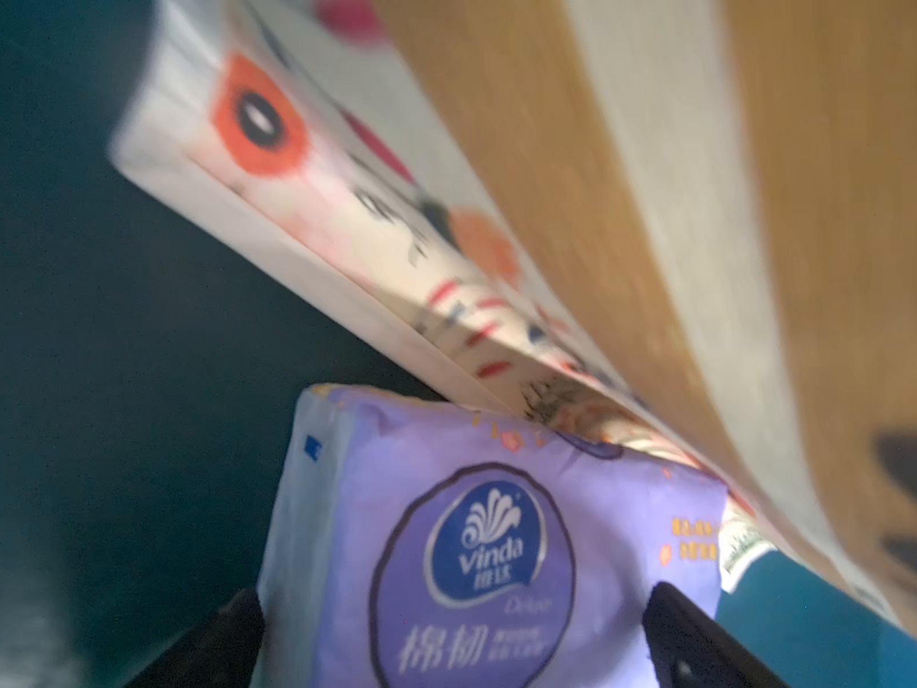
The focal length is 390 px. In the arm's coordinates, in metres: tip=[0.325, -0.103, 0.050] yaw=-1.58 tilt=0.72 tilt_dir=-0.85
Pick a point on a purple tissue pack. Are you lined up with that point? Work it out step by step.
Purple tissue pack: pixel (475, 543)
Going straight down, the gripper lands at: (458, 572)
Error right in the image ≈ -0.006 m, after correcting for the viewing angle (in raw pixels, the point is right of the landing spot)
Error up in the image ≈ 0.014 m
Image right, in the arm's axes = (cos(yaw), sin(yaw)) = (cos(-1.58), sin(-1.58)) = (-0.009, -1.000)
Image up, in the arm's axes = (-sin(yaw), cos(yaw)) = (1.000, -0.009)
Move = error right × image right + error up × image up = -0.006 × (-0.009, -1.000) + 0.014 × (1.000, -0.009) = (0.014, 0.006) m
Target = tip + move = (0.325, -0.103) + (0.014, 0.006) = (0.339, -0.097) m
Length of the move = √(0.014² + 0.006²) = 0.015 m
Lined up (within 0.02 m)? 0.015 < 0.02, so yes
